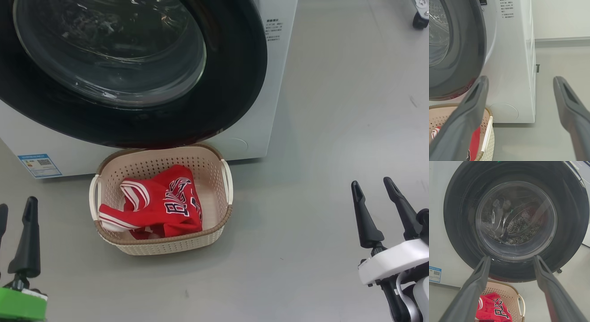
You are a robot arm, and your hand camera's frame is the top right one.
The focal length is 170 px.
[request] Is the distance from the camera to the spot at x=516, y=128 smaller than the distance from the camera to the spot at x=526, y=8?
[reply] nope
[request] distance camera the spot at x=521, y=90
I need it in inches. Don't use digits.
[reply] nineteen inches
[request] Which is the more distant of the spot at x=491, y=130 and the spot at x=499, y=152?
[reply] the spot at x=499, y=152
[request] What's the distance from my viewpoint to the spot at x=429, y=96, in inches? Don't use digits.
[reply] nineteen inches
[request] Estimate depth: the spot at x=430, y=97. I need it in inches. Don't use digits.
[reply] nineteen inches
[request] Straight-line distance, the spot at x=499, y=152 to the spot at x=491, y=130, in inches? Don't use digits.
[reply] five inches
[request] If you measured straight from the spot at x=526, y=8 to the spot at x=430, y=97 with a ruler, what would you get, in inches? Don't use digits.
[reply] fourteen inches
